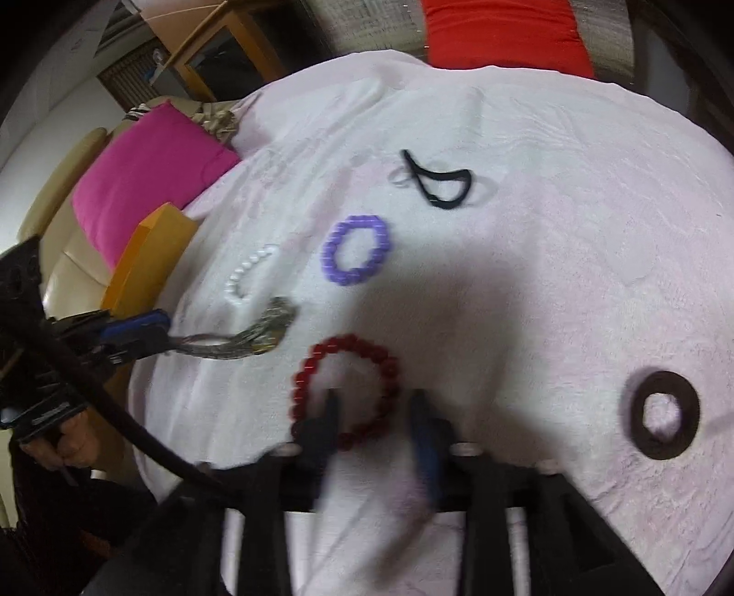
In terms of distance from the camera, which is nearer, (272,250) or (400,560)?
(400,560)

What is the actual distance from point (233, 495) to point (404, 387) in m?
0.089

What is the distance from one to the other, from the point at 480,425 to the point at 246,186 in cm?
37.2

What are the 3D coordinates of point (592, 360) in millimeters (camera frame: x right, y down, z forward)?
(102, 17, 100)

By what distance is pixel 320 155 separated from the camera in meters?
0.285

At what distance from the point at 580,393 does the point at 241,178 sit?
1.431 ft

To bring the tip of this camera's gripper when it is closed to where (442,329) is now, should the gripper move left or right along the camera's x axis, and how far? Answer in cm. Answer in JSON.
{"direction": "right", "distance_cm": 3.3}

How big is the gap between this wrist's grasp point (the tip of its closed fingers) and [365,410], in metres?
0.008

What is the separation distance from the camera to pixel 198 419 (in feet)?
0.578

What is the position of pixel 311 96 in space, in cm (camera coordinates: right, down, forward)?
(-11.6, -43.8, 40.3)

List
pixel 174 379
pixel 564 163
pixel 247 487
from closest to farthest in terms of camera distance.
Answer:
pixel 247 487 < pixel 564 163 < pixel 174 379

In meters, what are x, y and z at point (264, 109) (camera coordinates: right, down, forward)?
(-0.238, -0.474, 0.456)

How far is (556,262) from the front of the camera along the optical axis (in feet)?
0.413

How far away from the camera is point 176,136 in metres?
0.401

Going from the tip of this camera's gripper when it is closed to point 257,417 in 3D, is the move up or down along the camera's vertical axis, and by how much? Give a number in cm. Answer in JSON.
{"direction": "down", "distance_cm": 2.1}

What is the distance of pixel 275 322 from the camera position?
17.8 centimetres

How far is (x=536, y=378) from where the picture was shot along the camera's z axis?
108 mm

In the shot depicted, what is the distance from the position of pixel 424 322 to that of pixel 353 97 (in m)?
0.430

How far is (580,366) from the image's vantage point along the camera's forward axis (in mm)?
102

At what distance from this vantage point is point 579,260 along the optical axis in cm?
12.1

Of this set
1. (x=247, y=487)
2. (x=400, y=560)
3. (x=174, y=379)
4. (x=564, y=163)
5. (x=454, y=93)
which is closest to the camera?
(x=247, y=487)

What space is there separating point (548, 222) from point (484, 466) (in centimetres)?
14.1

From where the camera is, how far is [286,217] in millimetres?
247

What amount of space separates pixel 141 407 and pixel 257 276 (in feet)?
0.648

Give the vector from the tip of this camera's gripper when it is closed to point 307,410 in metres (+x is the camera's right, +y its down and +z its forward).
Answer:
(-0.036, 0.010, 0.015)

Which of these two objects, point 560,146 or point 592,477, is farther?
point 560,146

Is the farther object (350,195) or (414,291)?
(350,195)
